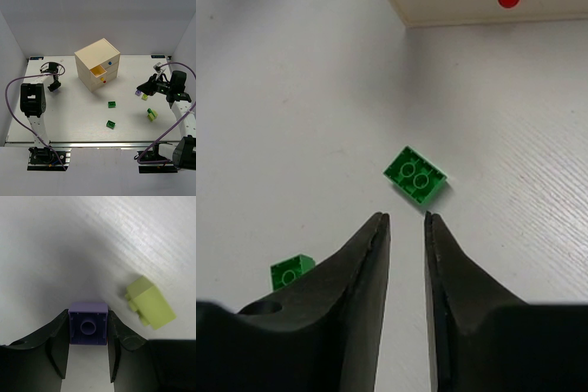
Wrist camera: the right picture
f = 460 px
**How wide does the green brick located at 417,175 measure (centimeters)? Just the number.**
3.5

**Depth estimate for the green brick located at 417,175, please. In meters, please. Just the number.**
0.381

